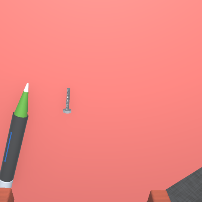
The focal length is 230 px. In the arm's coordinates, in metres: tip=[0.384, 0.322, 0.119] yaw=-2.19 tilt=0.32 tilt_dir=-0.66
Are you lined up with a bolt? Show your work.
Bolt: at (67, 101)
Going straight down, the gripper lands at: (79, 117)
Gap right in the picture ≈ -0.011 m
Gap up in the picture ≈ 0.017 m
Picture right, in the arm's axes = (cos(yaw), sin(yaw)) = (cos(-2.19), sin(-2.19)) = (-0.580, -0.814)
Picture up, in the arm's axes = (-sin(yaw), cos(yaw)) = (0.814, -0.580)
Move = gap right × picture right + gap up × picture up = -0.011 × (-0.580, -0.814) + 0.017 × (0.814, -0.580) = (0.020, -0.001) m
New position = tip + move = (0.384, 0.322) + (0.020, -0.001) = (0.404, 0.321) m
Distance to move = √(0.020² + (-0.001)²) = 0.02002 m
Lined up (within 0.02 m)? 0.02002 ≥ 0.02, so no
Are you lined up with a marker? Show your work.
Marker: at (14, 141)
Going straight down, the gripper lands at: (79, 117)
Gap right in the picture ≈ -0.057 m
Gap up in the picture ≈ -0.018 m
Picture right, in the arm's axes = (cos(yaw), sin(yaw)) = (cos(-2.19), sin(-2.19)) = (-0.580, -0.814)
Picture up, in the arm's axes = (-sin(yaw), cos(yaw)) = (0.814, -0.580)
Move = gap right × picture right + gap up × picture up = -0.057 × (-0.580, -0.814) + (-0.018) × (0.814, -0.580) = (0.018, 0.057) m
New position = tip + move = (0.384, 0.322) + (0.018, 0.057) = (0.402, 0.379) m
Distance to move = √(0.018² + 0.057²) = 0.060 m
Lined up (within 0.02 m)? 0.060 ≥ 0.02, so no
